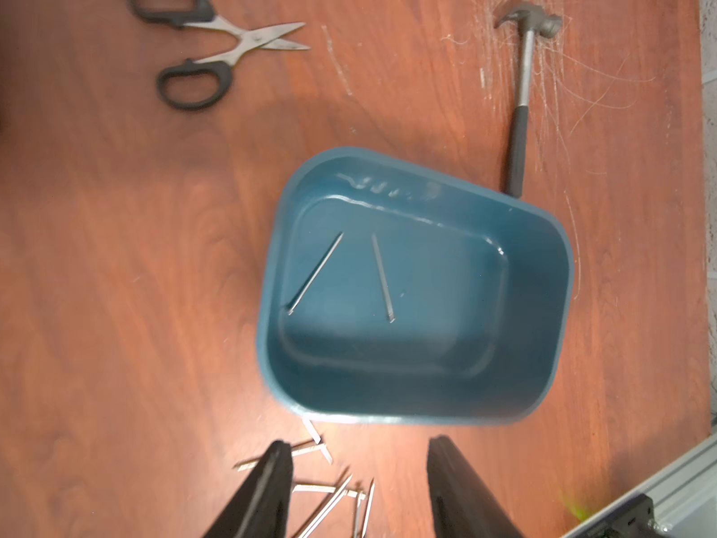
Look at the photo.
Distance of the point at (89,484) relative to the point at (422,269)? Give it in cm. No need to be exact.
30
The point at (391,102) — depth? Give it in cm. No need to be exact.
26
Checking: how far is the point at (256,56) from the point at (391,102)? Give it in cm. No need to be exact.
11
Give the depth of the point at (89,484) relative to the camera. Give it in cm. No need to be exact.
22
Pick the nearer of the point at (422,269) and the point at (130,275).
point at (130,275)
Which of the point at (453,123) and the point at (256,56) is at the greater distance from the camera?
point at (453,123)
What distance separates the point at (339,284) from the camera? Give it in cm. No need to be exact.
26
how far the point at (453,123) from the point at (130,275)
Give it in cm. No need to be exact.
29
